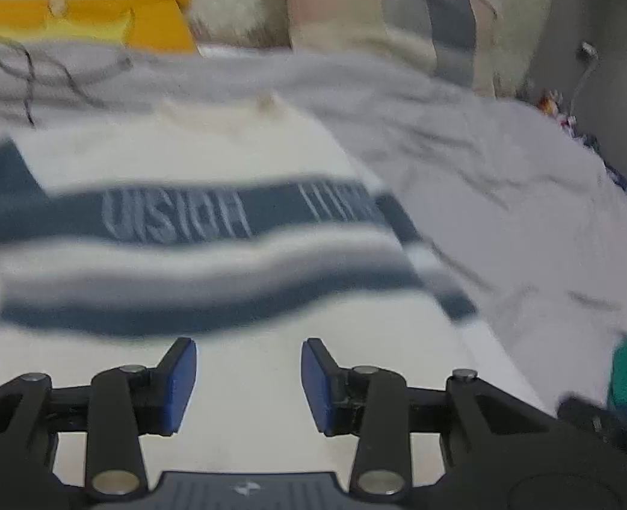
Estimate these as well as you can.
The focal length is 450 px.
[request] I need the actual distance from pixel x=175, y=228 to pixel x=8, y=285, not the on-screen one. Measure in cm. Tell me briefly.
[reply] That's roughly 16.0 cm.
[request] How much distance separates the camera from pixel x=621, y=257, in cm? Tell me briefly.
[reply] Close to 67.2 cm.
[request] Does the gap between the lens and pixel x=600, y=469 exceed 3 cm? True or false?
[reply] True.
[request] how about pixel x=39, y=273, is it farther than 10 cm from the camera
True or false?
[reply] True.
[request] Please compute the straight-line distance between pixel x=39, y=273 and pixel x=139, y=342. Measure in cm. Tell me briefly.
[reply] It's about 10.2 cm.
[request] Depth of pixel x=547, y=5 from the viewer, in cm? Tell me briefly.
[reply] The camera is 126.4 cm from pixel x=547, y=5.
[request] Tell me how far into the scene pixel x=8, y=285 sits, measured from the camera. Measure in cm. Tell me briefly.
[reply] Its depth is about 28.7 cm.
